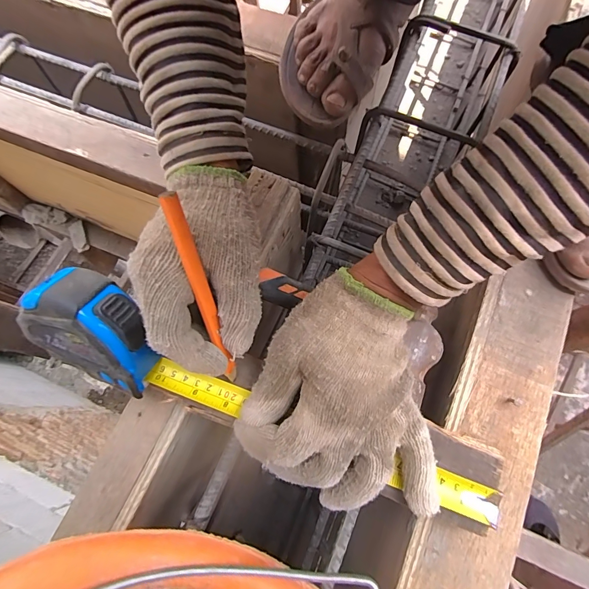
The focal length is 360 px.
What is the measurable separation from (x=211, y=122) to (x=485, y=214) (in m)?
0.180

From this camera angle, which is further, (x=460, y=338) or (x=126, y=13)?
(x=460, y=338)

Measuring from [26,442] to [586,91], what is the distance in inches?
103.07

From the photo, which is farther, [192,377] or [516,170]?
[192,377]

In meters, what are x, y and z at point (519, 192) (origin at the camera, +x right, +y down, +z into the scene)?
(0.113, -0.051, 0.181)

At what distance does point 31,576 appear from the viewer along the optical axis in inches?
5.58

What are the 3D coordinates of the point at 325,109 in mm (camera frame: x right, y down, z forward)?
(34, -202, 394)

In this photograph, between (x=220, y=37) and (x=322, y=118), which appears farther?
(x=322, y=118)

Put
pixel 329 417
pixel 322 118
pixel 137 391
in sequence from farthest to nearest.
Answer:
pixel 322 118
pixel 137 391
pixel 329 417

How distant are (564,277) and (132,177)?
0.415 meters

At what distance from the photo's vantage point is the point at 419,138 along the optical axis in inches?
33.24

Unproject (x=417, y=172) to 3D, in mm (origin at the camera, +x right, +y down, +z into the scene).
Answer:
(276, -273, 810)

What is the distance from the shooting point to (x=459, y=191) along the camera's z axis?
0.196 metres

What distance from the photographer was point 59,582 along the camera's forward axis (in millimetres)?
140

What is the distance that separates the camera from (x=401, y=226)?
21.5cm

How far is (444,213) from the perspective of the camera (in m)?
0.200

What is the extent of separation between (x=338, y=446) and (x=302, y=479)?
0.036 m

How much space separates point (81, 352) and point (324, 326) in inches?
6.67

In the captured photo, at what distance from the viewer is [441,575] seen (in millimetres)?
255

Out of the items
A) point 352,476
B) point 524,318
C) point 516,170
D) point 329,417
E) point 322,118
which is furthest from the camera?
point 322,118

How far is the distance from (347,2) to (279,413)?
402mm

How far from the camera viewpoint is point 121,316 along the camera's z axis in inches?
9.39

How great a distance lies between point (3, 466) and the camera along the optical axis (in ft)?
5.392
